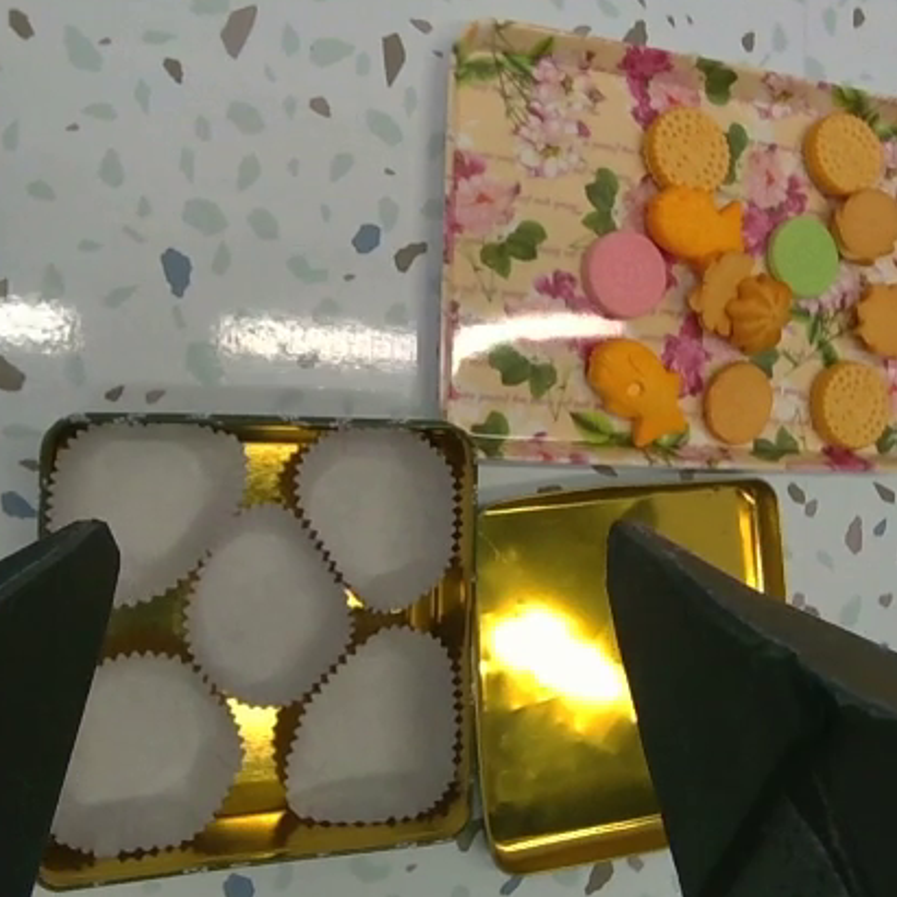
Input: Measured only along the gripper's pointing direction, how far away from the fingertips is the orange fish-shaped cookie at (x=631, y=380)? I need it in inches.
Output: 7.9in
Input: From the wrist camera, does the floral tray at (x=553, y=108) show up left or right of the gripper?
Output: Right
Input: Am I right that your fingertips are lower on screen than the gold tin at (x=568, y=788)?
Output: No
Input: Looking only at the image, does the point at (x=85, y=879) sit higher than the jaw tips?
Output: No
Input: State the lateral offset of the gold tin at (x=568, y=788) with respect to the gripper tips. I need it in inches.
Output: Right: 3.5in
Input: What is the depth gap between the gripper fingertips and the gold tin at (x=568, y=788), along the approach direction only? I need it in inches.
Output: 2.0in
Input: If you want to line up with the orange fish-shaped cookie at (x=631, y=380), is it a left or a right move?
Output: Right
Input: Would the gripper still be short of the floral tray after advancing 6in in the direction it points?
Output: Yes
